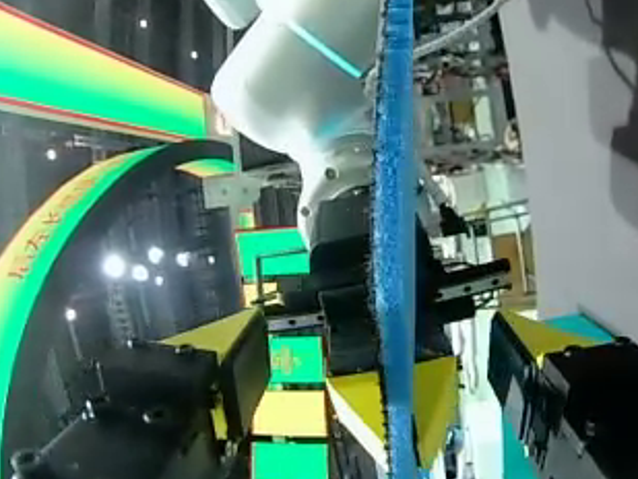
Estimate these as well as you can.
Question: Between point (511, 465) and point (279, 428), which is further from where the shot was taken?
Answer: Point (279, 428)

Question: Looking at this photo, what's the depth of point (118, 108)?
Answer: 4.85 metres

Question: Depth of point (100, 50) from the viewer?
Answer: 4.35 metres

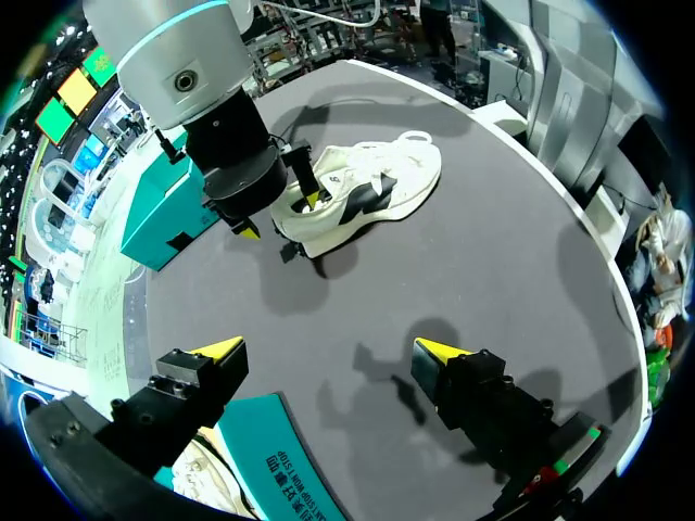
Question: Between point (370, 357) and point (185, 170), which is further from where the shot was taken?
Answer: Point (185, 170)

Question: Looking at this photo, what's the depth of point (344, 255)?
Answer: 0.36 metres

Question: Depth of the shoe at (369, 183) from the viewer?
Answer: 0.30 metres

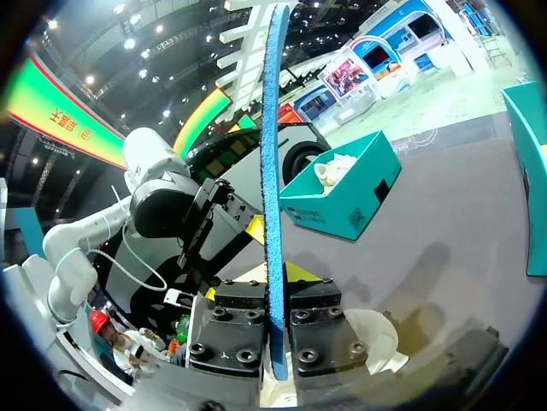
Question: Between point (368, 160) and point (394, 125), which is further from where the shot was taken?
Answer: Point (394, 125)

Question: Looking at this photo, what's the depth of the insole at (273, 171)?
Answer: 0.07 metres

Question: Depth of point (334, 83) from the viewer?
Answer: 5.74 metres

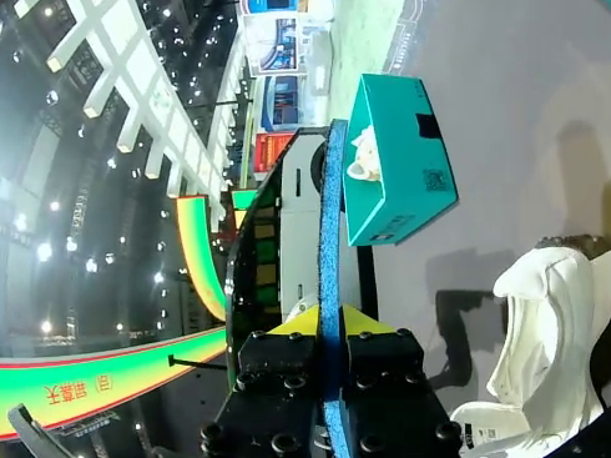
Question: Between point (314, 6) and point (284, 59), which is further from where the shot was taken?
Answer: Point (284, 59)

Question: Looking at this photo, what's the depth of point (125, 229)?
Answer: 5.22 metres

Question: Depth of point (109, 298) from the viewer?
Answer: 4.58 metres

